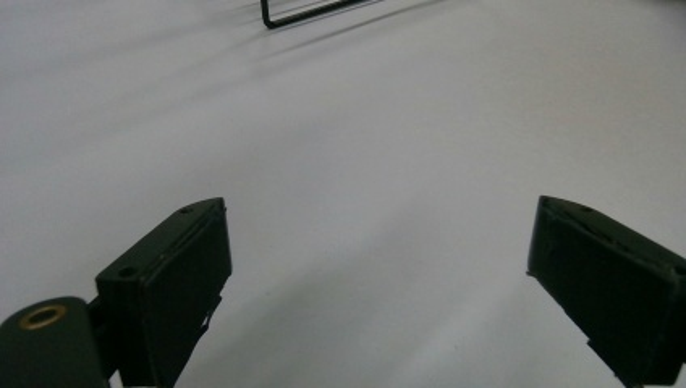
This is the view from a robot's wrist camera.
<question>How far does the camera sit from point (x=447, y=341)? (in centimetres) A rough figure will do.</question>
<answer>13</answer>
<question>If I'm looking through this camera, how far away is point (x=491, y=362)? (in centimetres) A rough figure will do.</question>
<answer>13</answer>
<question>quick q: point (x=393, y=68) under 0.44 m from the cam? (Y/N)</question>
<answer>Y.</answer>
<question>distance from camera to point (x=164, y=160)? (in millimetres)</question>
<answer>165</answer>
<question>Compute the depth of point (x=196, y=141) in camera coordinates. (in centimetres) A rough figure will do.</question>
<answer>17</answer>
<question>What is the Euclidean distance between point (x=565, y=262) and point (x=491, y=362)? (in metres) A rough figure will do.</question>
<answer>0.07</answer>
